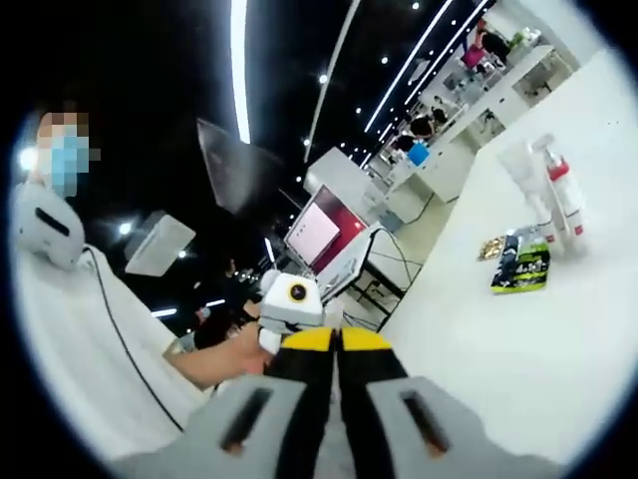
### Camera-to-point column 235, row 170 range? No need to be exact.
Approx. 0.7 m.

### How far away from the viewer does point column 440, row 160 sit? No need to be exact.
Approx. 2.5 m.

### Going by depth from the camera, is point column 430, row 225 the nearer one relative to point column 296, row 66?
No.

